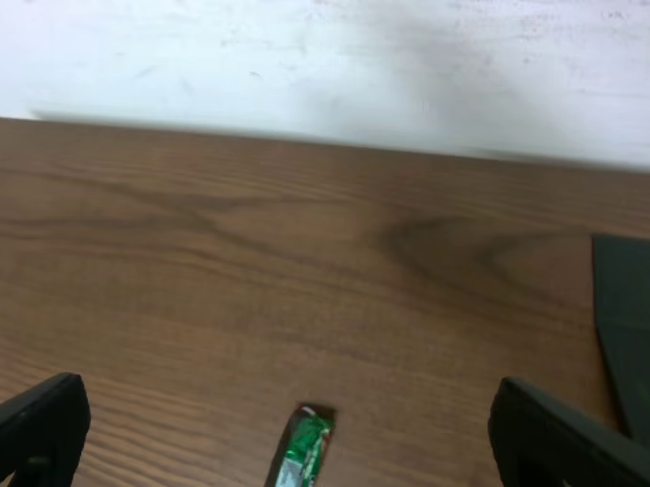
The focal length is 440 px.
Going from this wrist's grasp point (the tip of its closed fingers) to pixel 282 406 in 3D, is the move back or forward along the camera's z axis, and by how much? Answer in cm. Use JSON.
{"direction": "forward", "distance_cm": 26.6}

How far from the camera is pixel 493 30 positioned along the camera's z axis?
35.2 cm

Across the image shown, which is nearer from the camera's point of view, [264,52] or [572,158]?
[264,52]

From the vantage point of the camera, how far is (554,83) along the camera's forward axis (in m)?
0.379

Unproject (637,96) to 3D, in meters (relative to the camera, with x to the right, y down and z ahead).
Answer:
(0.250, -0.119, 0.376)

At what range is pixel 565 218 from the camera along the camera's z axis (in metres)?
0.408

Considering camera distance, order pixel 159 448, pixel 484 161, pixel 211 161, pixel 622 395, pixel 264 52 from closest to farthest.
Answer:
pixel 622 395 < pixel 159 448 < pixel 264 52 < pixel 484 161 < pixel 211 161

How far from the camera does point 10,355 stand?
15.56 inches

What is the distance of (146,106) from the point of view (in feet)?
1.608

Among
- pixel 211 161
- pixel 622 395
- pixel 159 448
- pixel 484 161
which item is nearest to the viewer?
pixel 622 395

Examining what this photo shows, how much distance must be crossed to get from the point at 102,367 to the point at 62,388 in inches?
13.74

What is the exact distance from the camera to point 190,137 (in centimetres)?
48.5

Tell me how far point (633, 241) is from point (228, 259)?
13.94 inches

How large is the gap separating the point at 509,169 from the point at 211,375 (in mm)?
335

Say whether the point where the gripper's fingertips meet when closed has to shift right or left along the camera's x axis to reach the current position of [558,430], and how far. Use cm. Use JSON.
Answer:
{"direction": "right", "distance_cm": 4.8}

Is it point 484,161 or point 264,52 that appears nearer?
point 264,52

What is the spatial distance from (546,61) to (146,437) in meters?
0.449

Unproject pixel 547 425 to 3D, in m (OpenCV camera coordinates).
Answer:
(0.038, 0.031, 0.079)

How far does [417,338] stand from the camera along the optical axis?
375 mm

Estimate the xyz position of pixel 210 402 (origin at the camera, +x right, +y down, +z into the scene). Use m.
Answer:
(-0.098, 0.135, 0.365)

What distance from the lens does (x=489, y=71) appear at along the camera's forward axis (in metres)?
0.380

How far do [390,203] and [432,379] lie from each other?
164 mm

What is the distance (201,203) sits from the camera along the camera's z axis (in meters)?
0.447

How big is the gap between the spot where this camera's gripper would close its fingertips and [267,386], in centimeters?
28.9

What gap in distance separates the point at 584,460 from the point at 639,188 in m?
0.427

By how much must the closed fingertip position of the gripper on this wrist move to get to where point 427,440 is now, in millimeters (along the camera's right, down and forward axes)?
(87, 117, 249)
